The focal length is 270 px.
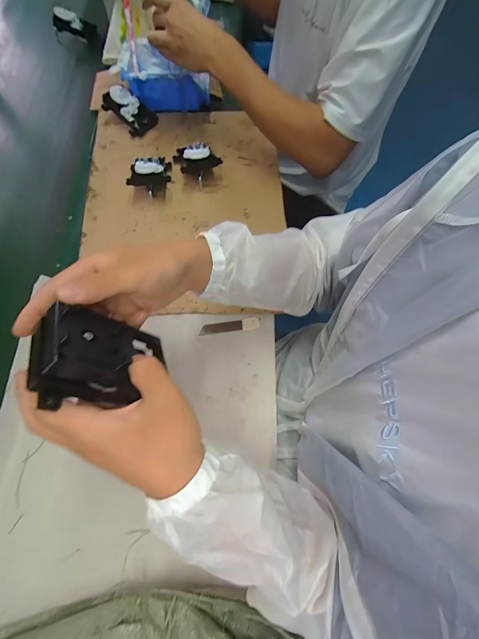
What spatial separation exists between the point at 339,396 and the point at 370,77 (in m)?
0.477

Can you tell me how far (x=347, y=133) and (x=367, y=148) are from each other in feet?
0.818

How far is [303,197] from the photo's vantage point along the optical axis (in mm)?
754

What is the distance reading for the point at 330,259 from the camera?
0.366m

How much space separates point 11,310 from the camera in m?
0.477

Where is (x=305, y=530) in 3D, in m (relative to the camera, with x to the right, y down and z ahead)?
(0.061, 0.200, 0.255)

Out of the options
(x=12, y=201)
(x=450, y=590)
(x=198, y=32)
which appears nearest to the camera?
(x=450, y=590)

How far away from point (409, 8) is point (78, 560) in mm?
849

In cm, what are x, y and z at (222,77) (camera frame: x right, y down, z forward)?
(-3.4, -43.4, 50.7)

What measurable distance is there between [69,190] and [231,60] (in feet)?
1.304

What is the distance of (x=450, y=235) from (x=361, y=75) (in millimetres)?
379

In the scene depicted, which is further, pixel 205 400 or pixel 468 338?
pixel 205 400

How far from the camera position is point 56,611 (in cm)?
29.5

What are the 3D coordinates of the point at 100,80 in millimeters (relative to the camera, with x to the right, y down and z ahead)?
(-362, -611, 708)

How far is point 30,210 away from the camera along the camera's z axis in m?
0.542

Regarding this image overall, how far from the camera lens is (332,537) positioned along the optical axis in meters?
0.260

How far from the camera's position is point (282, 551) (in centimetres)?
20.1

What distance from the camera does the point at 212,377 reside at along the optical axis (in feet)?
1.370

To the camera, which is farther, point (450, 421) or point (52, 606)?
point (52, 606)

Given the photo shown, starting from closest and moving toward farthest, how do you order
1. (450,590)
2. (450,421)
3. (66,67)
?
(450,590) → (450,421) → (66,67)

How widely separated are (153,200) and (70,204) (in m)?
0.171

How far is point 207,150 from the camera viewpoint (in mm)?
544

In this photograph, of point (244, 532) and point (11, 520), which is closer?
point (244, 532)
